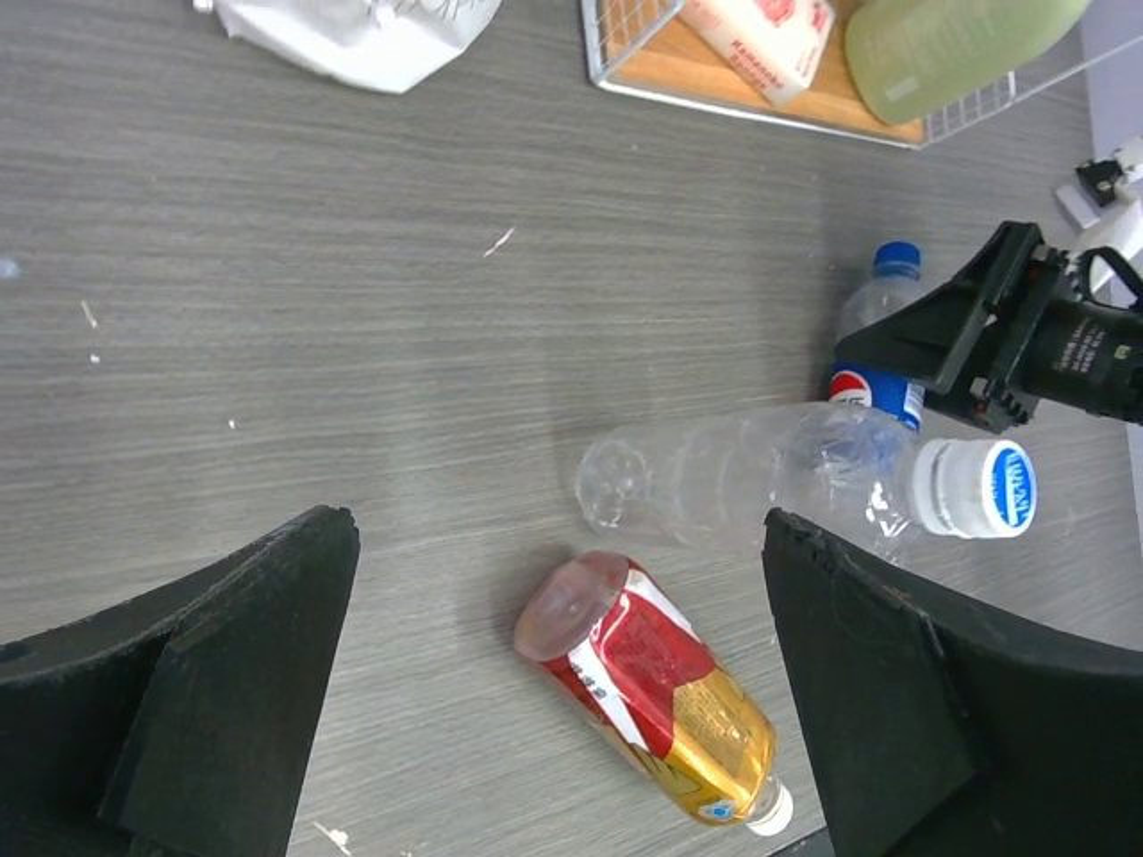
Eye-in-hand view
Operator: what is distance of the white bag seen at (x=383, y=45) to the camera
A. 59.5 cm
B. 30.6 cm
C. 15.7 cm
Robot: B
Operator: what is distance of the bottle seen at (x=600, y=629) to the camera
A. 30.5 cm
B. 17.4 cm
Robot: A
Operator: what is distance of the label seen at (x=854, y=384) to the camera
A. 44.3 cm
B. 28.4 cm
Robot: A
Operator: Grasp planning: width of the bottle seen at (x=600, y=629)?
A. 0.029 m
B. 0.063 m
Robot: B
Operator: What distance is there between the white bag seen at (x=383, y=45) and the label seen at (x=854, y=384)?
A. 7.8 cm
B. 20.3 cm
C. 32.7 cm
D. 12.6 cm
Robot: C
